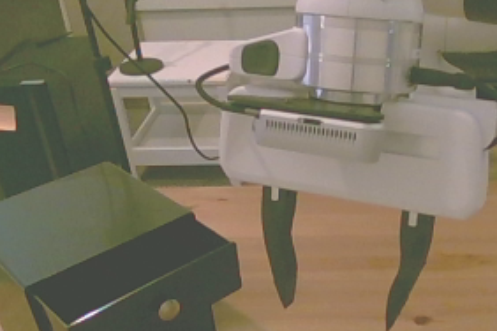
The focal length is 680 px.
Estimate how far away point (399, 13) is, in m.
0.430
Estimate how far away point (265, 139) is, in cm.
49.9
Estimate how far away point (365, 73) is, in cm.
43.5
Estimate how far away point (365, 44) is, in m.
0.429
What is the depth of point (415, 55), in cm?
45.1
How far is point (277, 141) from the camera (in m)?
0.495
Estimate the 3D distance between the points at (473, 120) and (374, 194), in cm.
8.5
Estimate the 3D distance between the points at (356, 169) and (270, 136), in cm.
7.0
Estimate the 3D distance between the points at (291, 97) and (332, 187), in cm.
6.9
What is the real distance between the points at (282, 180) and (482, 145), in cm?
14.7
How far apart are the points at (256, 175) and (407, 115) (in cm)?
12.7
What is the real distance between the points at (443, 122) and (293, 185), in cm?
12.2
